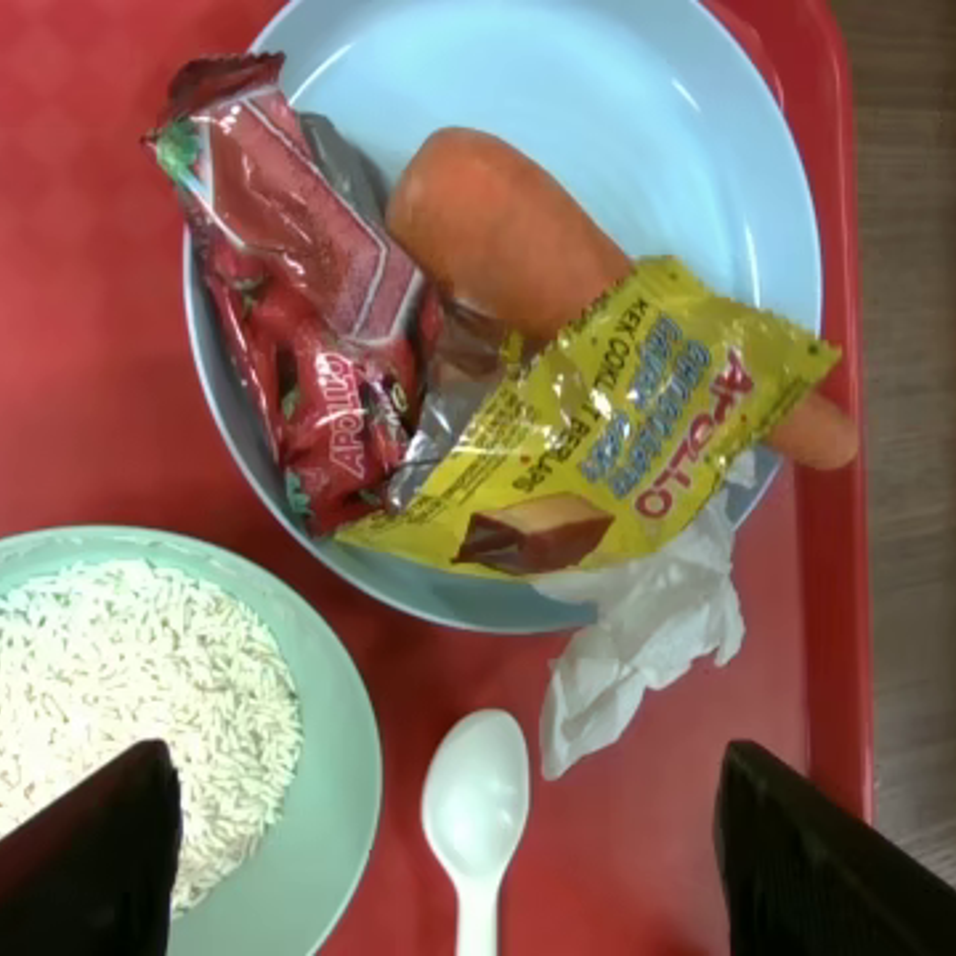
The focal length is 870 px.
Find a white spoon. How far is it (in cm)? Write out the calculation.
Position in the image: (481, 766)
Endpoints: (426, 832), (521, 832)
Apparent size = 521 − 426 = 95 px
Real size ≈ 2.9 cm
Distance from the camera = focal length × real size / apparent size = 870 × 2.9 / 95 = 26.6 cm
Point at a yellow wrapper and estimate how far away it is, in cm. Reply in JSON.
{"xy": [580, 474], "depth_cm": 17.4}
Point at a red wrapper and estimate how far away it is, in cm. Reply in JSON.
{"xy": [314, 282], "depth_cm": 18.8}
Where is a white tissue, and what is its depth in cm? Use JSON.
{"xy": [670, 620], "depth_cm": 21.1}
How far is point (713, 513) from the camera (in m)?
0.216
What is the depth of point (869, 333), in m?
0.301
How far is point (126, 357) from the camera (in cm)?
21.6
